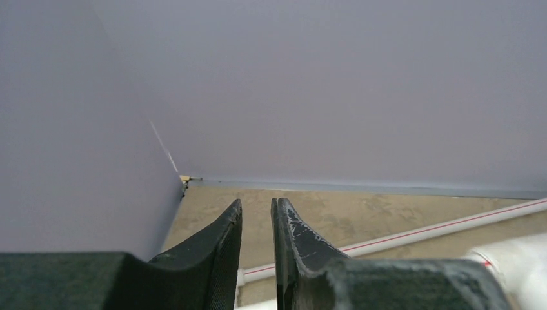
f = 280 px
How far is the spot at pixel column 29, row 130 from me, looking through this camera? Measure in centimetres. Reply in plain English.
It's roughly 37.6 cm from the lens.

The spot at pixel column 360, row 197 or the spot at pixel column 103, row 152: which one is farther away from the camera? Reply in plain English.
The spot at pixel column 360, row 197 is the farther one.

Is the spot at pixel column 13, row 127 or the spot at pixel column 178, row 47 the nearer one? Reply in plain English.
It's the spot at pixel column 13, row 127.

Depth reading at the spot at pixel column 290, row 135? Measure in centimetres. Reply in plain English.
I'd estimate 61.6 cm.

